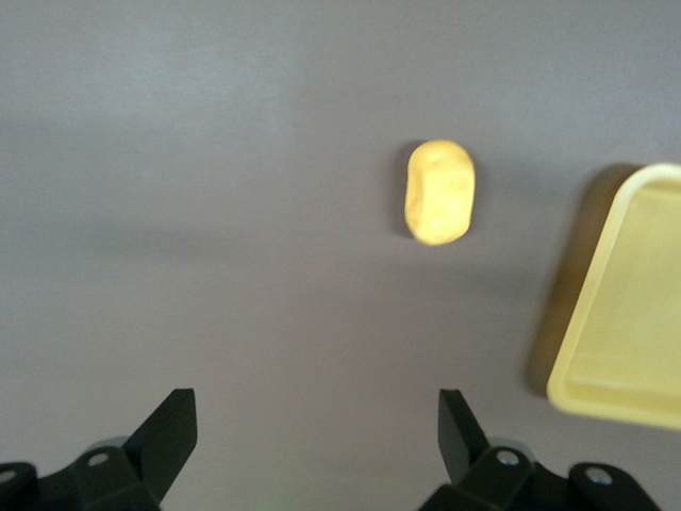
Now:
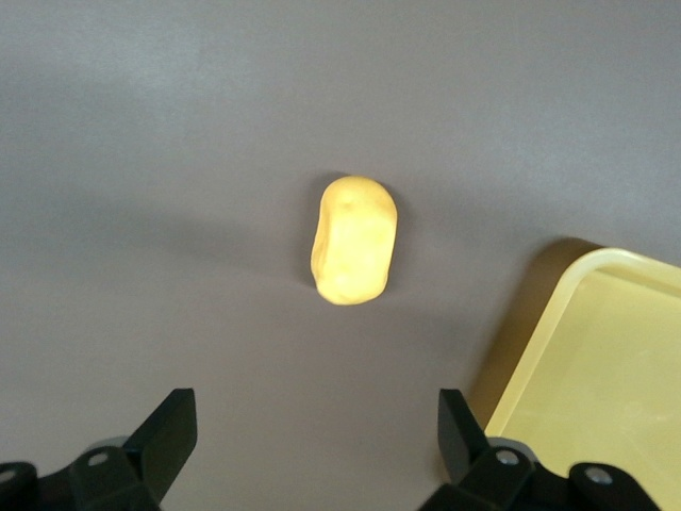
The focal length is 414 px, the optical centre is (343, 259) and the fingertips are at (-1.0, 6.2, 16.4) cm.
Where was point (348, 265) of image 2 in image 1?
[441, 210]
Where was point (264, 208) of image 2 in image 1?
[362, 177]
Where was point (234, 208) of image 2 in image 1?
[337, 182]
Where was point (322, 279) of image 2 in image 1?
[421, 225]
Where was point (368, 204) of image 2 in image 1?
[451, 160]
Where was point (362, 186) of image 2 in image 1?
[443, 146]
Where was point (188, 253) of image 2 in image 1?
[302, 226]
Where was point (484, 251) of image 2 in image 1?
[545, 186]
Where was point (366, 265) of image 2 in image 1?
[455, 208]
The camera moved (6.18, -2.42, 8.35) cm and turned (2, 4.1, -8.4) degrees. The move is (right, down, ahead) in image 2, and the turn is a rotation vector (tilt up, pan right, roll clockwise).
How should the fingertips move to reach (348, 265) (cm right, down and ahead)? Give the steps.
In image 1: (441, 210)
Lens distortion: small
With the camera's turn undone = (441, 210) rotated by (-2, -4.1, 8.4) degrees = (415, 238)
Parallax in x = 415 − 348 = 67 px
Pixels from centre = 415 − 343 = 72 px
Depth = (focal length × move right − pixels from centre × move ahead) ÷ parallax = (414 × 6.18 − 72 × 8.35) ÷ 67 = (2558.52 − 601.2) ÷ 67 = 1957.32 ÷ 67 = 29.2 cm
Right of the camera = (x − centre x) × depth ÷ focal length = (348 − 343) × 29.2 ÷ 414 = 0.4 cm
Down from the camera = (y − centre y) × depth ÷ focal length = (265 − 259) × 29.2 ÷ 414 = 0.4 cm
Offset = (right, down, depth) − fingertips = (0.4, 0.4, 29.2) − (-1.0, 6.2, 16.4) = (1.4, -5.8, 12.8) cm
Between the fingers? no
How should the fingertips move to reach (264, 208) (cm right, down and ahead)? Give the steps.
In image 1: (362, 177)
Lens distortion: small
With the camera's turn undone = (362, 177) rotated by (-2, -4.1, 8.4) degrees = (343, 193)
Parallax in x = 343 − 264 = 79 px
Pixels from centre = 343 − 343 = 0 px
Depth = (focal length × move right − pixels from centre × move ahead) ÷ parallax = (414 × 6.18 − 0 × 8.35) ÷ 79 = (2558.52 − 0) ÷ 79 = 2558.52 ÷ 79 = 32.4 cm
Right of the camera = (x − centre x) × depth ÷ focal length = (264 − 343) × 32.4 ÷ 414 = -6.2 cm
Down from the camera = (y − centre y) × depth ÷ focal length = (208 − 259) × 32.4 ÷ 414 = -4.0 cm
Offset = (right, down, depth) − fingertips = (-6.2, -4.0, 32.4) − (-1.0, 6.2, 16.4) = (-5.2, -10.2, 16.0) cm
Between the fingers? no
